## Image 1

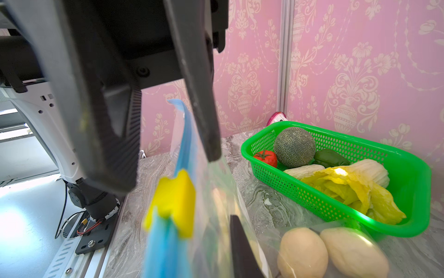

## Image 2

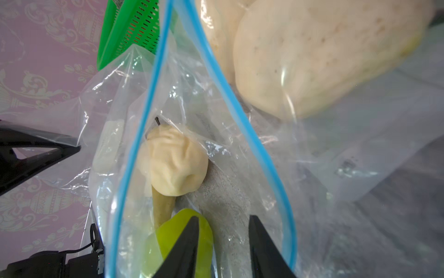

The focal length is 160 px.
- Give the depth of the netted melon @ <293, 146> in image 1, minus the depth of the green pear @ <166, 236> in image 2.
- 31.1cm
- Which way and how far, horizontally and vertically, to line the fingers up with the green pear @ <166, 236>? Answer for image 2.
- 4.8cm left; 4.1cm down
